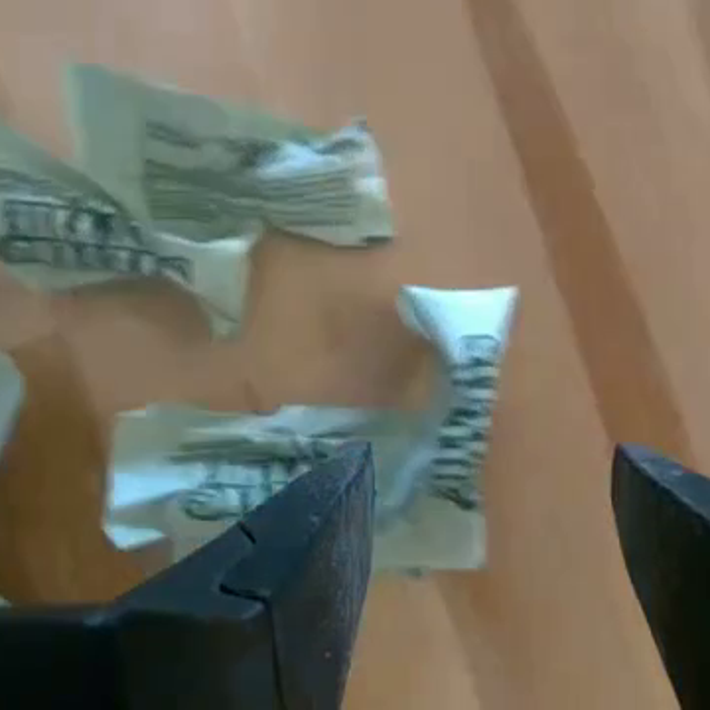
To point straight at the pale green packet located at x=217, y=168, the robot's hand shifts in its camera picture up.
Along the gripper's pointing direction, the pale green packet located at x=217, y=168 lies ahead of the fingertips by 0.9 in.
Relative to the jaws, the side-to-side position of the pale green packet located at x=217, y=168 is 2.0 in left.
